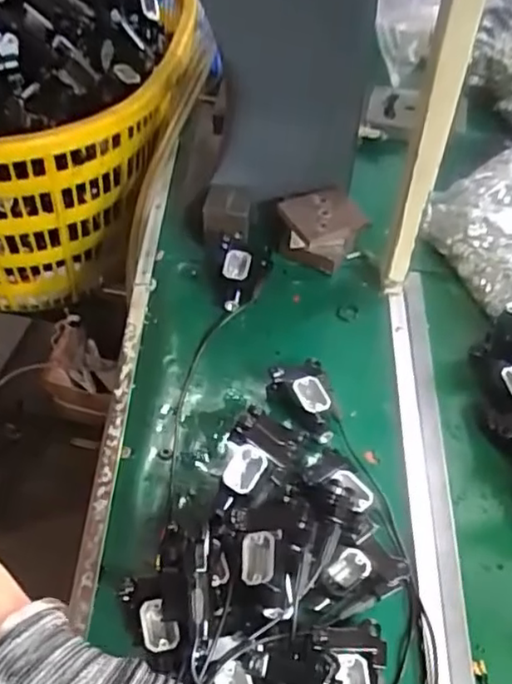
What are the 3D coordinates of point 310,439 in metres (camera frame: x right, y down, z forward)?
(0.052, 0.098, 0.583)

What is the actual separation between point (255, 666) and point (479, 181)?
63.7 centimetres

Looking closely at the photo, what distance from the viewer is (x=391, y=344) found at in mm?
695

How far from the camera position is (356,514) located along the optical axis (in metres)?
0.497

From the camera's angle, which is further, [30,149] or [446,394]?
[30,149]

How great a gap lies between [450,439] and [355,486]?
0.470 ft

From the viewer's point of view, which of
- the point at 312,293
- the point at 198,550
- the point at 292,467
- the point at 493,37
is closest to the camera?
the point at 198,550

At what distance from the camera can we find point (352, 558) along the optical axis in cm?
48.0

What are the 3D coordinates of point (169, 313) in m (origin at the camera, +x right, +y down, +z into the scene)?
(-0.097, -0.021, 0.722)

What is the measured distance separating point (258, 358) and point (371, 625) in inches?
12.59

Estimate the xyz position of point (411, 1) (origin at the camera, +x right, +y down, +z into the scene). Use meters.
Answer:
(0.216, -0.442, 1.007)

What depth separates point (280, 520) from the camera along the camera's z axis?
1.487ft

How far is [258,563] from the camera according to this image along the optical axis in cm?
43.4

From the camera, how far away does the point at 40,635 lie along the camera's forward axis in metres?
0.234

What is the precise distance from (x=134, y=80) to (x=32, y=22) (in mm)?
137

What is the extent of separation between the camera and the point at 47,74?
91.0cm

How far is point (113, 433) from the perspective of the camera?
0.599 m

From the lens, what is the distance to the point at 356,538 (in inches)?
18.98

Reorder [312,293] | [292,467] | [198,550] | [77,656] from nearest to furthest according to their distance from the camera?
[77,656] → [198,550] → [292,467] → [312,293]

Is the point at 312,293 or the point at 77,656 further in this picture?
the point at 312,293

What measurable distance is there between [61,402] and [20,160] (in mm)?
652

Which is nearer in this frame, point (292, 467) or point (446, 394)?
point (292, 467)

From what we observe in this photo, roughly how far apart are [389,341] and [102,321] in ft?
1.791
